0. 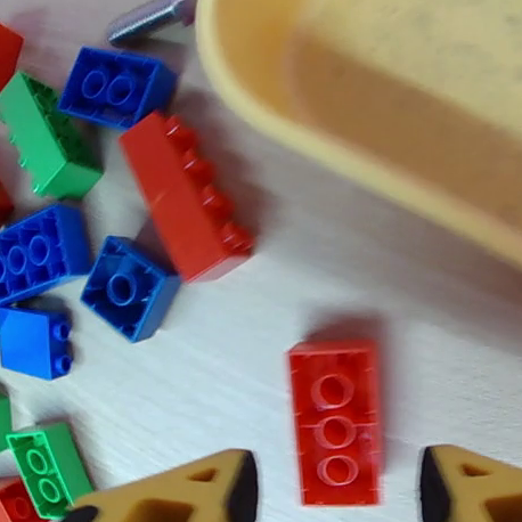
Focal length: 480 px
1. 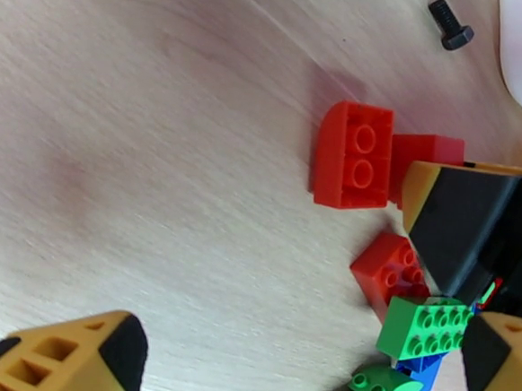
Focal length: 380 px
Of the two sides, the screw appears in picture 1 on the right.
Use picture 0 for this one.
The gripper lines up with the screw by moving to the left.
